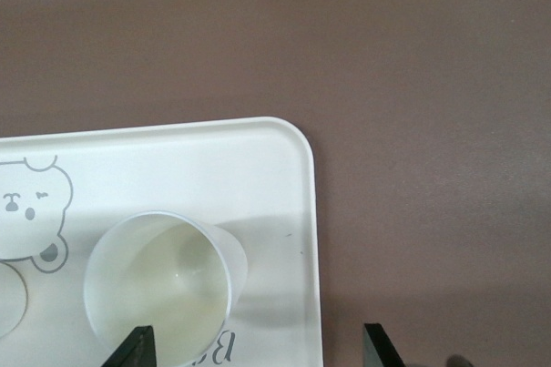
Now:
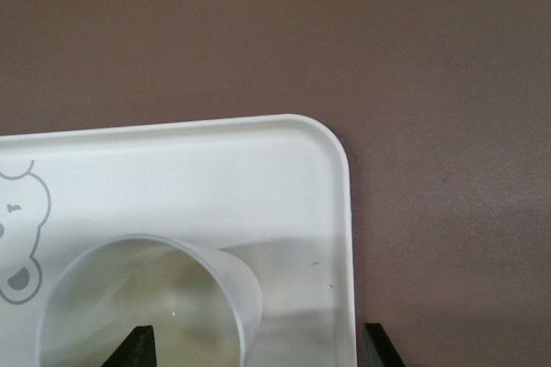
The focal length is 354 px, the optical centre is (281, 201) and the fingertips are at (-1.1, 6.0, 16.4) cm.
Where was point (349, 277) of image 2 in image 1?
[314, 245]
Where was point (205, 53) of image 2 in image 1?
[198, 64]
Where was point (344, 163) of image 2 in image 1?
[310, 156]
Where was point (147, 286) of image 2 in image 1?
[157, 254]
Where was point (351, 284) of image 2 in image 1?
[315, 251]
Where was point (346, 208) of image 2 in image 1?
[311, 191]
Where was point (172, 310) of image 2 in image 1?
[179, 271]
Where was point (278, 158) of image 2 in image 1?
[258, 151]
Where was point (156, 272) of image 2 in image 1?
[166, 242]
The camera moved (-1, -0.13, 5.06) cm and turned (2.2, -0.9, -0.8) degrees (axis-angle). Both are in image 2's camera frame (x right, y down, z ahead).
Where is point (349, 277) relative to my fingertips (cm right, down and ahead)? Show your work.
Same point in image 1: (314, 245)
Lens distortion: small
With the camera's turn undone = (314, 245) rotated by (-2.2, 0.9, 0.8) degrees = (319, 259)
Parallax in x = 319 - 349 = -30 px
Pixels from centre = 319 - 281 = 38 px
Depth = (focal length * move right - pixels from centre * move ahead) / parallax = (354 * (-1) - 38 * 5.06) / (-30) = (-354 - 192.28) / (-30) = -546.28 / (-30) = 18.2 cm
Right of the camera = (x - centre x) * depth / focal length = (349 - 281) * 18.2 / 354 = 3.5 cm
Down from the camera = (y - centre y) * depth / focal length = (277 - 201) * 18.2 / 354 = 3.9 cm
From the fingertips = (right, down, depth) - fingertips = (3.5, 3.9, 18.2) - (-1.1, 6.0, 16.4) = (4.6, -2.1, 1.8) cm
Would the fingertips close on that exact spot? no
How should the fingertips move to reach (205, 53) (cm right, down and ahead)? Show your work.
Same point in image 1: (198, 64)
Lens distortion: small
With the camera's turn undone = (198, 64) rotated by (-2.2, 0.9, 0.8) degrees = (207, 79)
Parallax in y = 79 - 53 = 26 px
Pixels from centre = 79 - 201 = -122 px
Depth = (focal length * move down - pixels from centre * move ahead) / parallax = (354 * (-0.13) - (-122) * 5.06) / 26 = (-46.02 - (-617.32)) / 26 = 571.3 / 26 = 22.0 cm
Right of the camera = (x - centre x) * depth / focal length = (205 - 281) * 22.0 / 354 = -4.7 cm
Down from the camera = (y - centre y) * depth / focal length = (53 - 201) * 22.0 / 354 = -9.2 cm
From the fingertips = (right, down, depth) - fingertips = (-4.7, -9.2, 22.0) - (-1.1, 6.0, 16.4) = (-3.6, -15.2, 5.6) cm
Would the fingertips close on that exact spot? no
